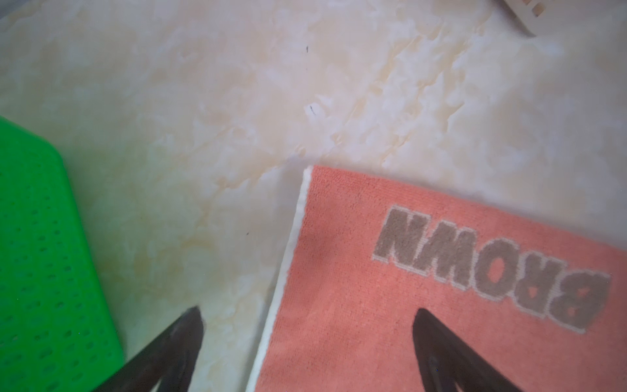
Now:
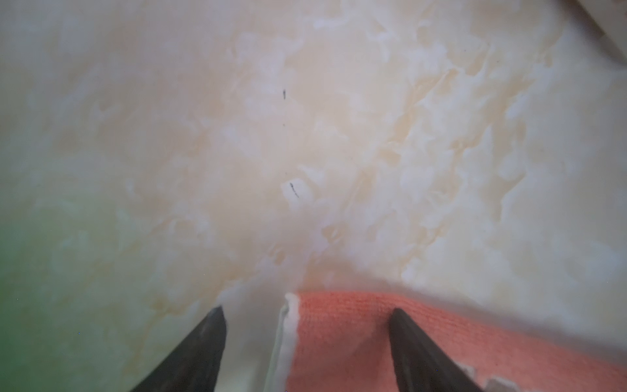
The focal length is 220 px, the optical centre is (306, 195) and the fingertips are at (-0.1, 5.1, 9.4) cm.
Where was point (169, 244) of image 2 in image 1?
[229, 144]
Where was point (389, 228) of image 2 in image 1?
[374, 135]
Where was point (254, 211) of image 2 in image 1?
[286, 123]
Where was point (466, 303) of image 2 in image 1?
[423, 182]
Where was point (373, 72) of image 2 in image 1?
[366, 36]
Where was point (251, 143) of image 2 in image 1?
[284, 80]
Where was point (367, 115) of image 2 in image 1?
[362, 63]
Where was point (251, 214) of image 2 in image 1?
[284, 125]
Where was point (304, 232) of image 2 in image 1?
[319, 137]
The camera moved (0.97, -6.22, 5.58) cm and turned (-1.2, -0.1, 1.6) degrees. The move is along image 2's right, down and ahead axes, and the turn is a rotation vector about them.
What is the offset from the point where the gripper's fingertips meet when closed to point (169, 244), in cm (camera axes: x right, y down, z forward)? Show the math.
Same point in image 1: (229, 144)
Lens distortion: small, but non-square pixels can throw off triangulation
Estimated depth ≈ 11.2 cm
Right of the camera ≈ -6.9 cm
Down from the camera ≈ 2.3 cm
Offset = (right, down, depth) - fingertips = (-6.9, 2.3, 11.2) - (-0.1, 5.1, 9.4) = (-6.8, -2.8, 1.8) cm
Between the fingers? no
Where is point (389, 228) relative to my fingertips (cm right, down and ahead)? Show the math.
Same point in image 1: (374, 135)
Lens distortion: small
Corrected for the turn = (374, 135) rotated by (1.2, 0.1, -1.6) degrees = (373, 128)
Disparity in y = 128 - 228 = -100 px
Pixels from centre = 128 - 195 = -67 px
Depth = (focal length × move down - pixels from centre × move ahead) / disparity = (220 × (-6.22) - (-67) × 5.58) / (-100) = (-1368.4 - (-373.86)) / (-100) = -994.54 / (-100) = 9.9 cm
Right of the camera = (x - centre x) × depth / focal length = (389 - 306) × 9.9 / 220 = 3.7 cm
Down from the camera = (y - centre y) × depth / focal length = (228 - 195) × 9.9 / 220 = 1.5 cm
Offset = (right, down, depth) - fingertips = (3.7, 1.5, 9.9) - (-0.1, 5.1, 9.4) = (3.8, -3.6, 0.5) cm
Between the fingers? no
